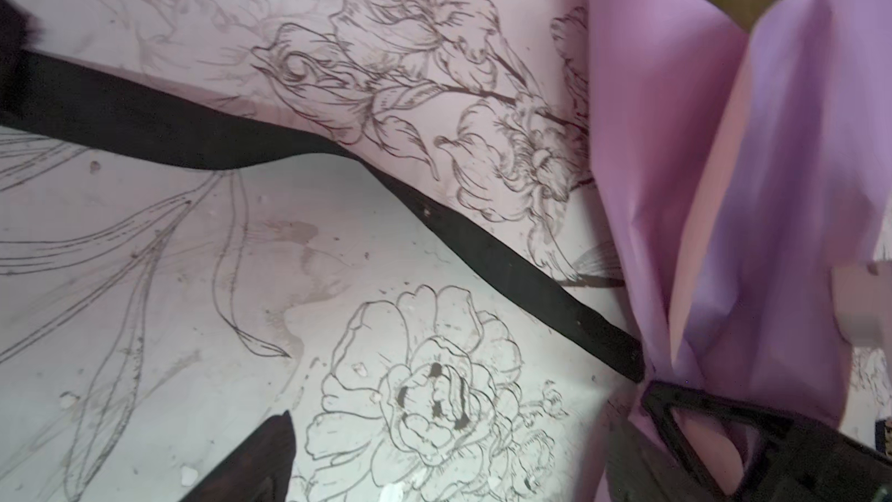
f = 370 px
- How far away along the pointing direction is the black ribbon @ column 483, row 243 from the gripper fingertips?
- About 111 millimeters.
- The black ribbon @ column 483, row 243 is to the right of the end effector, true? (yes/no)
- Yes.
